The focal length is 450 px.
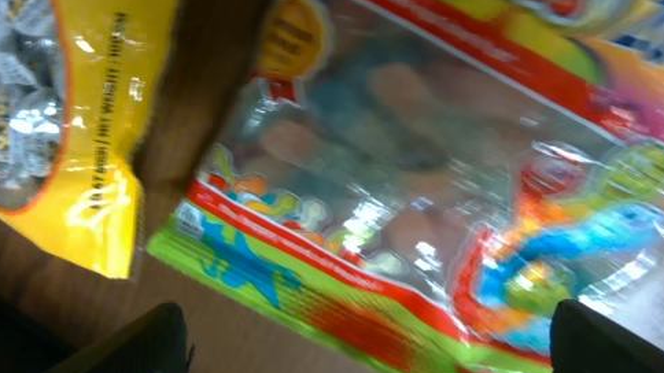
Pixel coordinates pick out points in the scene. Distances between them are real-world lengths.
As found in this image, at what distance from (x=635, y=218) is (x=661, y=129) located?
2.5 cm

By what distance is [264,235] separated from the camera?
13.5 centimetres

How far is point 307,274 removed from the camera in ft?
0.45

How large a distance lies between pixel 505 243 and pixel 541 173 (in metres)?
0.02

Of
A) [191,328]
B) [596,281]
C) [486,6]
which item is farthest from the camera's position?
[191,328]

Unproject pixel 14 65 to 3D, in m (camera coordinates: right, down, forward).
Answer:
(-0.090, -0.035, 0.131)

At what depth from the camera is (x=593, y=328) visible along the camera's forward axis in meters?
0.07

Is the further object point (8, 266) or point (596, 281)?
point (8, 266)

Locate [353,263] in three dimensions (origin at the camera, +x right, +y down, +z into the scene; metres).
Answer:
(0.007, 0.023, 0.131)

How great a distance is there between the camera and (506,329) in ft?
0.42

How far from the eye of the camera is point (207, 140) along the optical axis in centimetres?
15.2

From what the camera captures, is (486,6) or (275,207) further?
(275,207)

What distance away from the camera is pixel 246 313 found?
0.566ft

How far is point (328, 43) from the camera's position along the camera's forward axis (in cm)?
11.4

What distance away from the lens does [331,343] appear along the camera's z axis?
0.14 meters

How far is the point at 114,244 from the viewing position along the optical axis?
152mm

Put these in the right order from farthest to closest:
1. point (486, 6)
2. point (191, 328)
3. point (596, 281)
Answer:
1. point (191, 328)
2. point (596, 281)
3. point (486, 6)

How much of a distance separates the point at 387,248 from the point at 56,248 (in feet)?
0.37

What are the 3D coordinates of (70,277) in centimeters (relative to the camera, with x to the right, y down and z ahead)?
(-10.5, 3.7, 18.7)

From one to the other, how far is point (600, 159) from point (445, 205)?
40 mm

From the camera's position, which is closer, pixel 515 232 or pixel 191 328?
pixel 515 232

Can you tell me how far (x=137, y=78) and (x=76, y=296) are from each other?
4.20 inches

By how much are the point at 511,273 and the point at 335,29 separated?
0.08 metres
